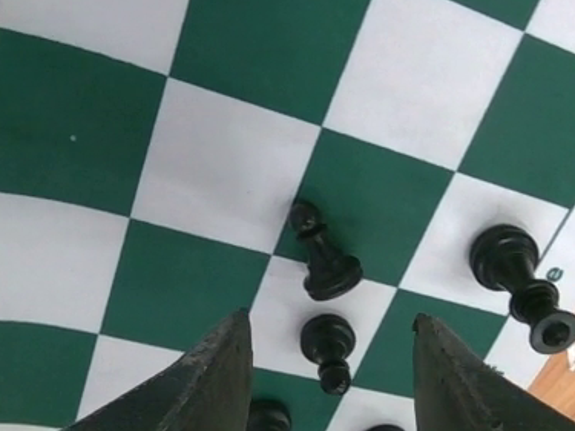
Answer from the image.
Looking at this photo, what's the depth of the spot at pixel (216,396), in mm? 103 mm.
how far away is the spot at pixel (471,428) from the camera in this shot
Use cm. 8.2 cm.
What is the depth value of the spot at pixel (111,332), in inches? 7.2 in.
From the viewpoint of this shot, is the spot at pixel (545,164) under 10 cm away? Nope.
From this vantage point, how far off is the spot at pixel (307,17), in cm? 14.8 cm.
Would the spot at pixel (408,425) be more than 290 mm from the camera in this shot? Nope.
